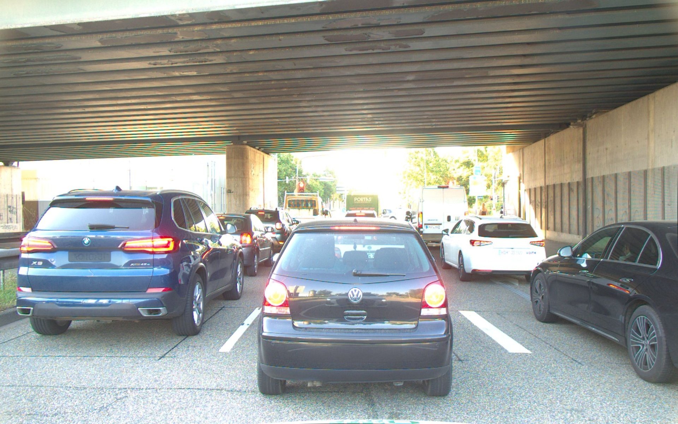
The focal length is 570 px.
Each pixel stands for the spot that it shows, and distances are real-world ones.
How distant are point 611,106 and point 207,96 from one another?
14.8 m

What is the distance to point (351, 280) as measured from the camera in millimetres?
4313

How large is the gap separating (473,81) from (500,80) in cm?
78

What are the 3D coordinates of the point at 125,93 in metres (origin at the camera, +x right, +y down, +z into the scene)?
(-6.80, -3.41, 17.72)

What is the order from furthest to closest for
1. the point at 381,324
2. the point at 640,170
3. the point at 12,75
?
the point at 640,170
the point at 12,75
the point at 381,324

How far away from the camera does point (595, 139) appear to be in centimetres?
2066

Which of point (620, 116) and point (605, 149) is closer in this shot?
point (620, 116)

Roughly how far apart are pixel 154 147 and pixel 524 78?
25.4m

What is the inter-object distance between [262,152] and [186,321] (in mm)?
27853

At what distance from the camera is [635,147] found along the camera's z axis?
57.2 ft

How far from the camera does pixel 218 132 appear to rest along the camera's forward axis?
89.5ft

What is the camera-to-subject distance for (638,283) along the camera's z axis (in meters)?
5.64

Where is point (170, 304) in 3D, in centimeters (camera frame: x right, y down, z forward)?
(-193, 101, 631)

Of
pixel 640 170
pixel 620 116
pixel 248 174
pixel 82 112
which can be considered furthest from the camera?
pixel 248 174

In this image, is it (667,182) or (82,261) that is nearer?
(82,261)

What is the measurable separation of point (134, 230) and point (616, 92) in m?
17.1

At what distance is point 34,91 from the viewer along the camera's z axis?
17240mm

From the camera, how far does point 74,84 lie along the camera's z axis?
55.2 feet

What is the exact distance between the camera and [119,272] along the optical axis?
244 inches

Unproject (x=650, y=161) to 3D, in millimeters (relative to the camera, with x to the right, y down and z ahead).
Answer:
(8875, -1305, 16514)

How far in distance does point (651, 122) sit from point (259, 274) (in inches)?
468

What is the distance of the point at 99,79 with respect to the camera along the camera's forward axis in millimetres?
15794

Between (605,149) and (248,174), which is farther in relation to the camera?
(248,174)
